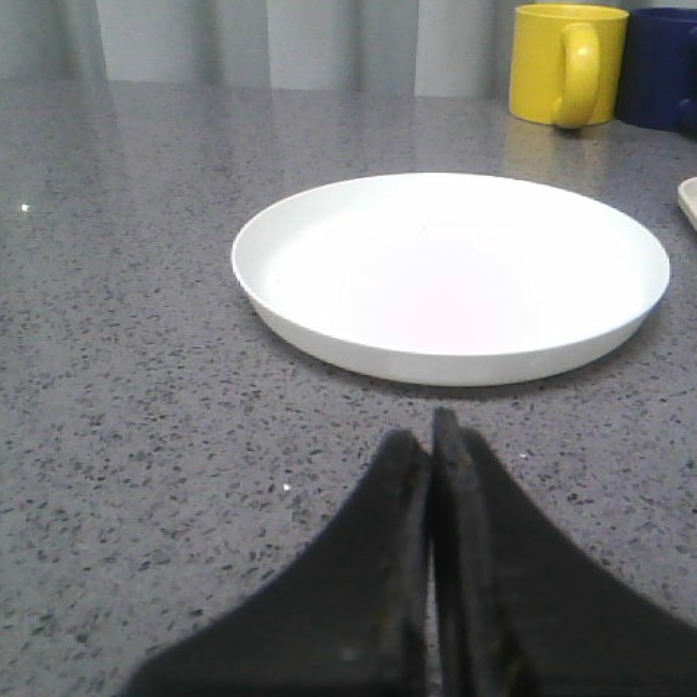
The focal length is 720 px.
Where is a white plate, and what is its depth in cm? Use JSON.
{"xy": [435, 278], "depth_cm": 32.4}
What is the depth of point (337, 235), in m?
0.359
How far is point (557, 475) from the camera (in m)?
0.211
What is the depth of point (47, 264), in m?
0.328
